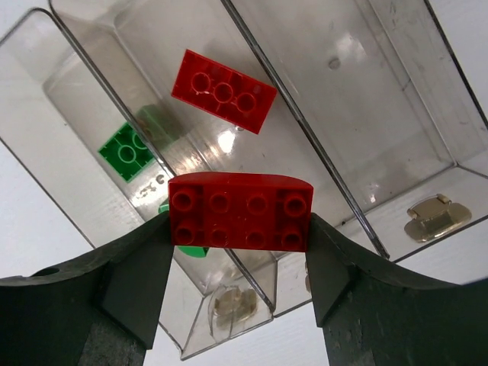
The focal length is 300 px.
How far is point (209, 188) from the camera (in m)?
0.130
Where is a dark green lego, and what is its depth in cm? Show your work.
Pixel: (126, 152)
Edges: (112, 136), (140, 170)
Size in pixels = sqrt((140 - 112)**2 + (170 - 136)**2) = 44 px
True size ~ 3.1 cm
Depth = focal length * true size / size in pixels = 300 * 3.1 / 44 = 21.1 cm
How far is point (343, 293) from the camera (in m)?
0.082
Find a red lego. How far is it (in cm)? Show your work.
Pixel: (239, 211)
Edges: (169, 207), (310, 214)
Size in pixels = sqrt((310 - 169)**2 + (214 - 207)**2) = 141 px
True size ~ 6.3 cm
Depth = focal length * true size / size in pixels = 300 * 6.3 / 141 = 13.4 cm
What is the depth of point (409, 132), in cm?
21.3
